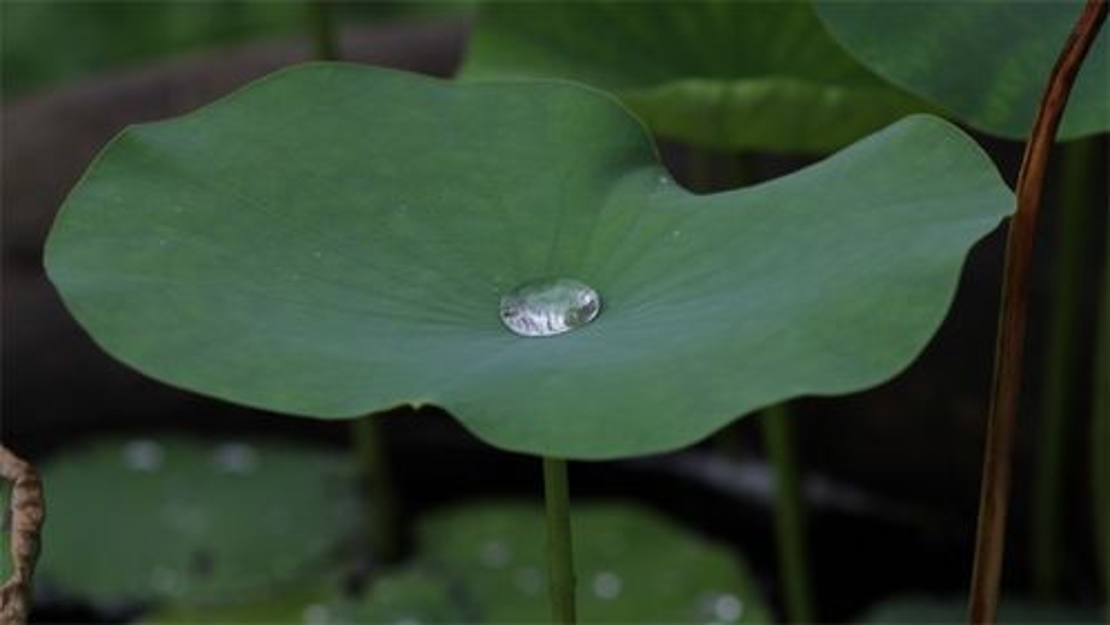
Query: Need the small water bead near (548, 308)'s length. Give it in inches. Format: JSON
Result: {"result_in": 1.4}
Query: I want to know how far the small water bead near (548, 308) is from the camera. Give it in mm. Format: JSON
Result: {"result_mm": 1058}
